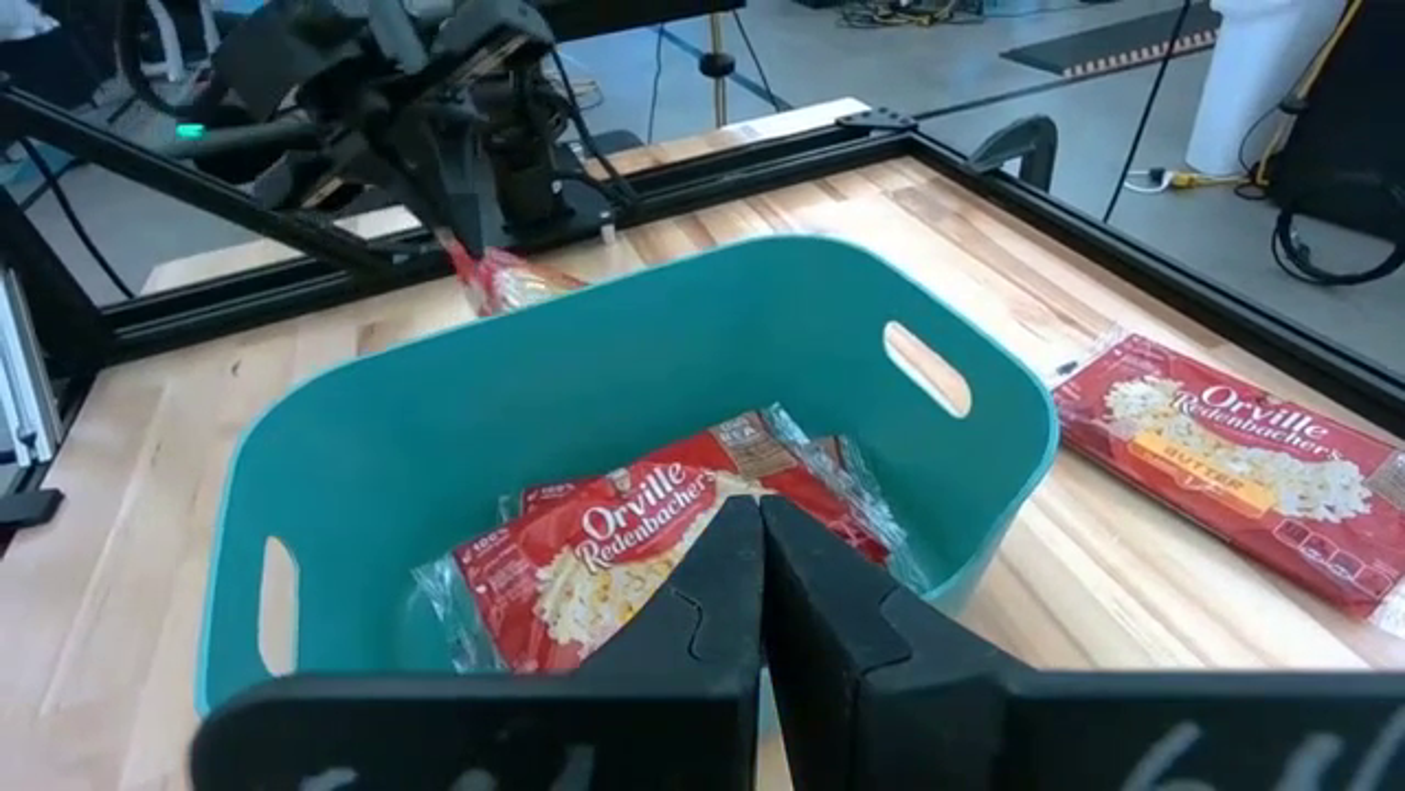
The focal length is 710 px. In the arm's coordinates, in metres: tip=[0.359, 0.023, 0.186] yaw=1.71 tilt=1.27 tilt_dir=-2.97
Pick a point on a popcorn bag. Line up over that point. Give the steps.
Popcorn bag: pixel (1280, 480)
Spot straight below the gripper: below the picture
Offset right in the picture: about 0.244 m
Offset up in the picture: about 0.164 m
Picture right, in the arm's axes = (cos(yaw), sin(yaw)) = (cos(1.71), sin(1.71)) = (-0.139, 0.990)
Picture up, in the arm's axes = (-sin(yaw), cos(yaw)) = (-0.990, -0.139)
Move = offset right * picture right + offset up * picture up = 0.244 * (-0.139, 0.990) + 0.164 * (-0.990, -0.139) = (-0.196, 0.219) m
Target = tip + move = (0.359, 0.023) + (-0.196, 0.219) = (0.163, 0.242) m
Distance to move = sqrt((-0.196)^2 + 0.219^2) = 0.294 m
Lined up before the move (within 0.02 m)? 0.294 >= 0.02, so no
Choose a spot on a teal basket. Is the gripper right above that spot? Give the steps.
Teal basket: pixel (549, 392)
Spot straight below the gripper: below the picture
Offset right in the picture: about -0.091 m
Offset up in the picture: about 0.182 m
Picture right, in the arm's axes = (cos(yaw), sin(yaw)) = (cos(1.71), sin(1.71)) = (-0.139, 0.990)
Picture up, in the arm's axes = (-sin(yaw), cos(yaw)) = (-0.990, -0.139)
Move = offset right * picture right + offset up * picture up = -0.091 * (-0.139, 0.990) + 0.182 * (-0.990, -0.139) = (-0.168, -0.115) m
Target = tip + move = (0.359, 0.023) + (-0.168, -0.115) = (0.191, -0.092) m
Distance to move = sqrt((-0.168)^2 + (-0.115)^2) = 0.204 m
Lined up (within 0.02 m)? 0.204 >= 0.02, so no
